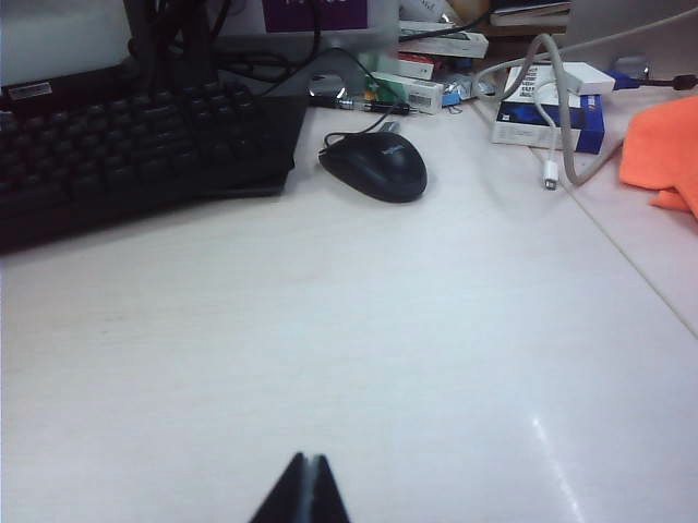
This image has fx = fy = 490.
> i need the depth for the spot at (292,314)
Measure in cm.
It's 30.2 cm away.
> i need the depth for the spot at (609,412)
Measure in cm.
It's 24.0 cm away.
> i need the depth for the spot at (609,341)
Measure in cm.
It's 27.5 cm away.
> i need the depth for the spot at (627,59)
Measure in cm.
It's 59.8 cm away.
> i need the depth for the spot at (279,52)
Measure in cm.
It's 54.4 cm away.
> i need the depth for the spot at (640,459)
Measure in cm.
It's 22.1 cm away.
